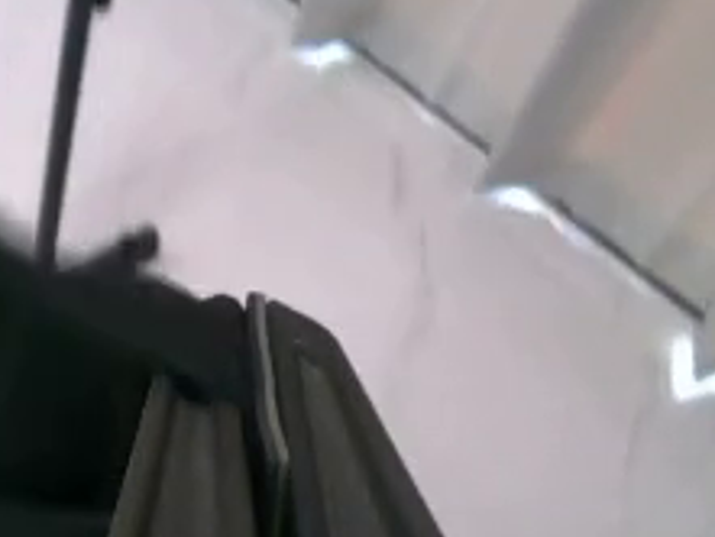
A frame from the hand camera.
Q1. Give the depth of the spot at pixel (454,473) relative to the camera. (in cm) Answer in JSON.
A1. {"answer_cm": 131.5}

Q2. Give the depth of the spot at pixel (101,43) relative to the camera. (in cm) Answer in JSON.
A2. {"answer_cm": 161.3}

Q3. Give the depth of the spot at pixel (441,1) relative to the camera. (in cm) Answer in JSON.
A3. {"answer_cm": 159.2}

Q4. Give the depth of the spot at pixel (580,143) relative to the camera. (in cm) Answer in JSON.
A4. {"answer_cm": 156.4}

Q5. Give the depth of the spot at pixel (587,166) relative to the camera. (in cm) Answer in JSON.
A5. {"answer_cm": 157.3}

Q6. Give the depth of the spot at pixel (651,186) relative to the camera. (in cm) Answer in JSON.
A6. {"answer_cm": 152.0}

